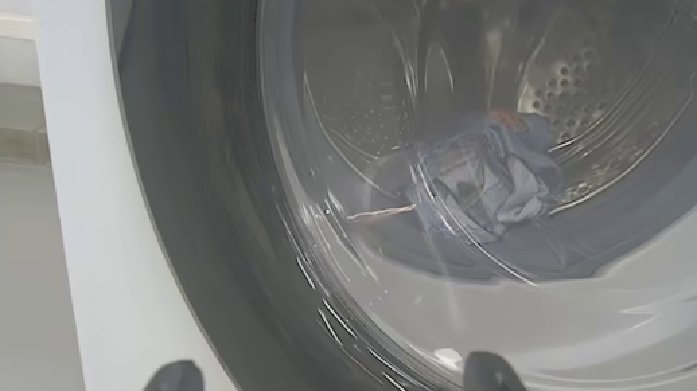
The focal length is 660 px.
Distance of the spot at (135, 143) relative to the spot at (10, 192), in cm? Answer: 91.9
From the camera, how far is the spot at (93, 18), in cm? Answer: 41.9
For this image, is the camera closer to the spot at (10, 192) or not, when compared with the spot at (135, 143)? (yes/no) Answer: no
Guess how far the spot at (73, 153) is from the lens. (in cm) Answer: 45.1
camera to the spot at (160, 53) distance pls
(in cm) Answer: 38.8
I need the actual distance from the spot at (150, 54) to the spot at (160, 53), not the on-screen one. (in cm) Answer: 0.6
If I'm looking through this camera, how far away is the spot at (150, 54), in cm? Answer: 38.7
